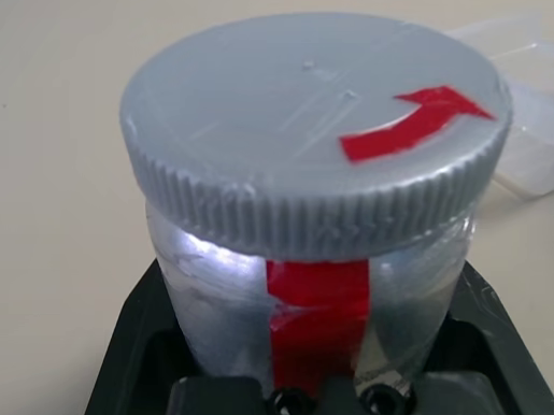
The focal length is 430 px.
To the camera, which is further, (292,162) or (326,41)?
(326,41)

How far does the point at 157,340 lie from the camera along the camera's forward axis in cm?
7.9

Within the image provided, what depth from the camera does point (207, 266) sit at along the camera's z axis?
0.202 feet

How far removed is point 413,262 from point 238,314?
2.7 cm

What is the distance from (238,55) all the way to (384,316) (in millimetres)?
48

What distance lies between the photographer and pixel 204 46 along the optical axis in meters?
0.074

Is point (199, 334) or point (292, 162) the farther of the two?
point (199, 334)

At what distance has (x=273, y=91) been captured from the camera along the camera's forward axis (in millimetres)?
62

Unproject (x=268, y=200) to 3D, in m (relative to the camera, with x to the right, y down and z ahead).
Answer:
(-0.001, -0.001, 0.049)

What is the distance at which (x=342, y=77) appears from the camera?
65 millimetres

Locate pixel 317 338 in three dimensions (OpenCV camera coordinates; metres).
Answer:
(0.006, 0.020, 0.063)

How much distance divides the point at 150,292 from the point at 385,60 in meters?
0.063

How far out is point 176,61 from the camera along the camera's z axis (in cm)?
7.0

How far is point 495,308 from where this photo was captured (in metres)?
0.081

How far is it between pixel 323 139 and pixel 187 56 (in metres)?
0.032

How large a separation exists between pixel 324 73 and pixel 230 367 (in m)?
0.052

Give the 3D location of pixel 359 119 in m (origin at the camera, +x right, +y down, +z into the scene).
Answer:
(0.011, -0.012, 0.057)

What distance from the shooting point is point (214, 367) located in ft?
0.256

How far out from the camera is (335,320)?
61mm

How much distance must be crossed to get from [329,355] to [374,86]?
42 millimetres
